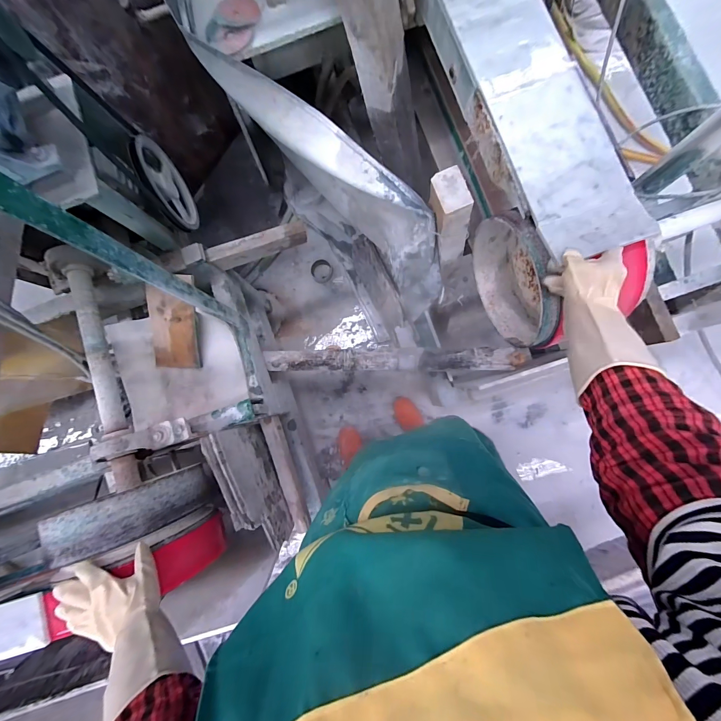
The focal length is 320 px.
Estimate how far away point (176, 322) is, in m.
0.825
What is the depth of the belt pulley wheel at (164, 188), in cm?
77.6
